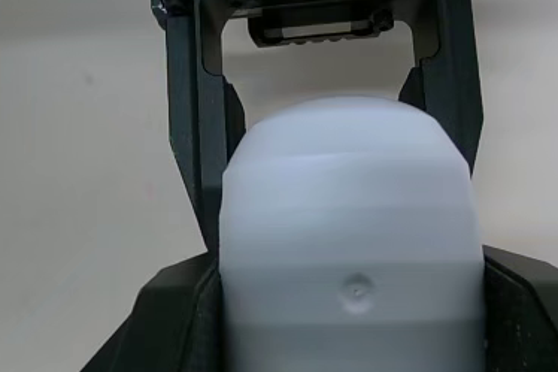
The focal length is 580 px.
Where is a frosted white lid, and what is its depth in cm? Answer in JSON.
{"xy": [348, 359], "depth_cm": 8.3}
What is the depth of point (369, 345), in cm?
8.3
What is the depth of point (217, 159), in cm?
14.2
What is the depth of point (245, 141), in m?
0.096
